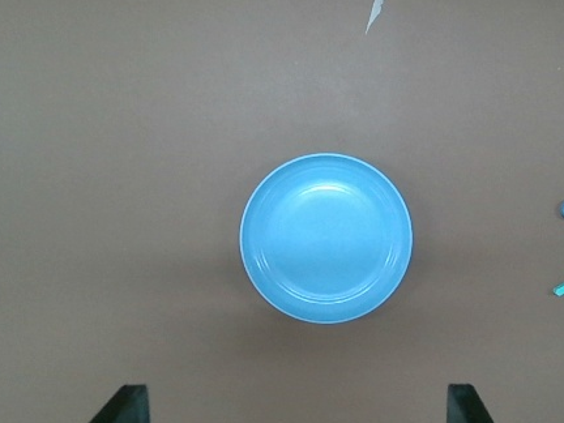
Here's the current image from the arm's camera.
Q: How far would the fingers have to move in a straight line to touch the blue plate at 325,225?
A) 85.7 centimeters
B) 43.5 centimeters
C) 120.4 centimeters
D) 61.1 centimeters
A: B
